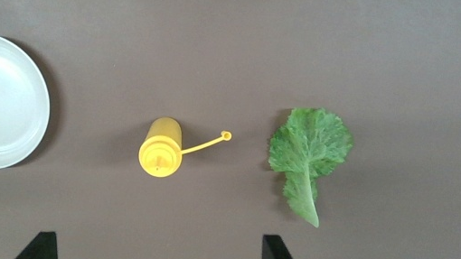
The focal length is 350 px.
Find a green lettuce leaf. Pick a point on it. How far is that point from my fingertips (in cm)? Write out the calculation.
Where the fingertips would meet: pixel (162, 242), depth: about 16.4 cm
Green lettuce leaf: pixel (313, 143), depth: about 50.5 cm
Forward = object depth - fingertip depth = 50.5 - 16.4 = 34.1 cm
Right of the fingertips: about 19.5 cm
Down from the fingertips: about -2.0 cm
Total distance = sqrt(forward^2 + right^2 + down^2) = sqrt(34.1^2 + 19.5^2 + (-2.0)^2) = 39.3 cm
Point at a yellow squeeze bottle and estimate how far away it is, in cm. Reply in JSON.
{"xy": [160, 152], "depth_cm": 37.6}
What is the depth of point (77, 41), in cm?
50.4
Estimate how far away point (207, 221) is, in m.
0.549
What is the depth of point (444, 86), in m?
0.502
